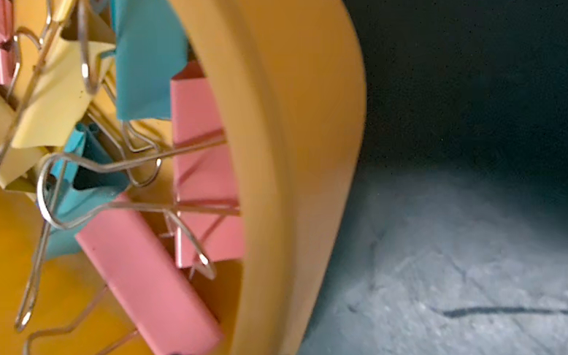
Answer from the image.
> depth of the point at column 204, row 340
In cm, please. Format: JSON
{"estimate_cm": 14.5}
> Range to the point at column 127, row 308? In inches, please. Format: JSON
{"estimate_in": 5.9}
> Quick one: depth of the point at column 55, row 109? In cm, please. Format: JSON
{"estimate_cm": 14.1}
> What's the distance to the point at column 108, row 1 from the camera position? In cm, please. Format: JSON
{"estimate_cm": 12.1}
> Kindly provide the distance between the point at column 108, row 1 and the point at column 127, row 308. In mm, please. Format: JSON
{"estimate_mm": 85}
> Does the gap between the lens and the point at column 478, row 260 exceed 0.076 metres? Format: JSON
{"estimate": true}
